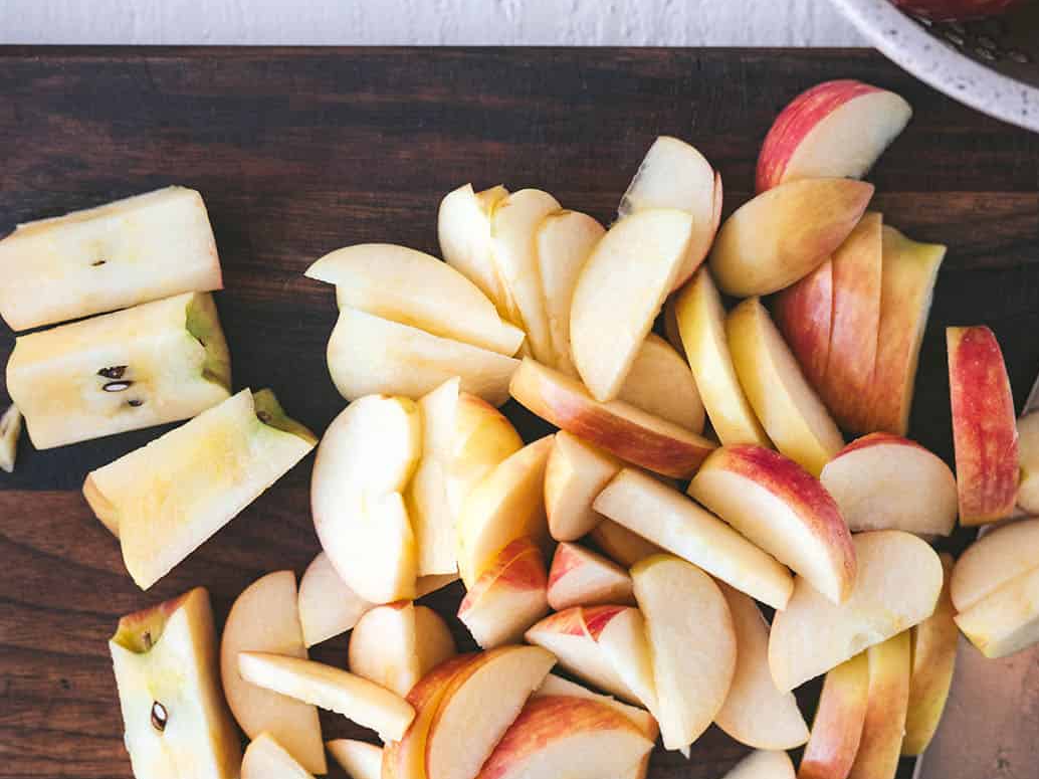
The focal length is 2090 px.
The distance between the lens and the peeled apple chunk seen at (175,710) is 19.8 inches.
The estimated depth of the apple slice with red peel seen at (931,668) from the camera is 19.7 inches.
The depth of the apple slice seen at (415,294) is 19.5 inches.
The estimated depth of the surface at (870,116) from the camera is 19.5 inches.
